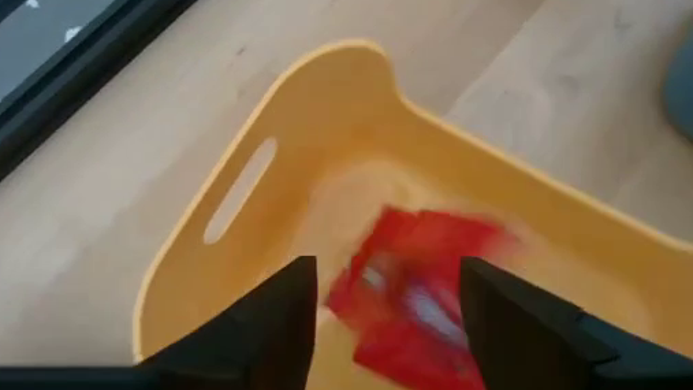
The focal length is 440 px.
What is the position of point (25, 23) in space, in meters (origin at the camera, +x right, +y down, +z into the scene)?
(-0.720, -0.383, 1.003)

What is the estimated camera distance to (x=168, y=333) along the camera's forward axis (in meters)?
0.150

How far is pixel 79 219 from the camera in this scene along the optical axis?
23.6cm

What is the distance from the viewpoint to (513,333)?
0.077 metres

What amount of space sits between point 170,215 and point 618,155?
0.236 metres

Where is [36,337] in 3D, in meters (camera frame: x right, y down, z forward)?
(-0.155, 0.071, 0.221)

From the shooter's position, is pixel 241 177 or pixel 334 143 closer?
pixel 241 177

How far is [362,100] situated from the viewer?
188 millimetres

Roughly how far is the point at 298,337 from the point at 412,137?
0.136m

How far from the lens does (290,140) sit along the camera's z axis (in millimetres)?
181

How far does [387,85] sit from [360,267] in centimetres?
8.8

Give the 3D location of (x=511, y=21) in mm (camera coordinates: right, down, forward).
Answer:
(95, -99, 252)

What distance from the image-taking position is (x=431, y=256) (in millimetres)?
209

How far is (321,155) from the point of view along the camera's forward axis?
21.2cm

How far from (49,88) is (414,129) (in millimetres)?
198

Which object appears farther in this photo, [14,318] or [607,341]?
[14,318]

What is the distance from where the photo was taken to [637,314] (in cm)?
20.0

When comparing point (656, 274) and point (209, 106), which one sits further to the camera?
point (209, 106)

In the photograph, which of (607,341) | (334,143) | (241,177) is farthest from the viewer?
(334,143)

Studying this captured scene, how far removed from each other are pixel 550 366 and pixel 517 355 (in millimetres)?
10

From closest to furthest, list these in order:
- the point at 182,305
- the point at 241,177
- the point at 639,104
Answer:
1. the point at 182,305
2. the point at 241,177
3. the point at 639,104

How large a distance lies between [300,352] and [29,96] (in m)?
0.237

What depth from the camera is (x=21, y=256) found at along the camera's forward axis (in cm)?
23.2
